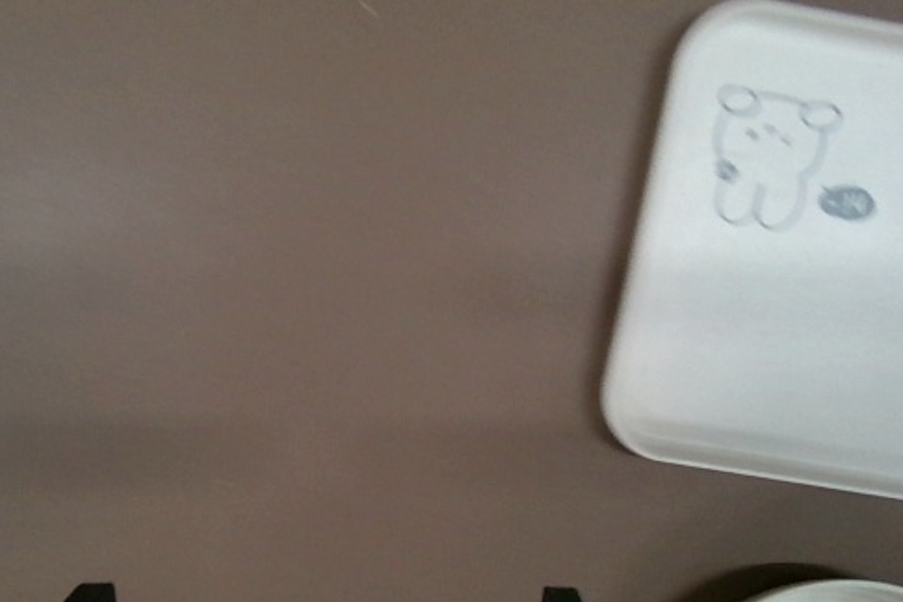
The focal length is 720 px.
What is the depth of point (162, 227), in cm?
34.5
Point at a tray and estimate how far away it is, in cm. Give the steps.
Location: (786, 344)
Endpoints: (777, 478), (851, 18)
Span in the image = sqrt((851 - 777)^2 + (478 - 18)^2) = 466 px
Physical span ≈ 22.5 cm
Depth = focal length * physical span / span in the image = 720 * 22.5 / 466 = 34.8 cm
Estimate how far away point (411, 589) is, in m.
0.38
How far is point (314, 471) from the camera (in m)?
0.36
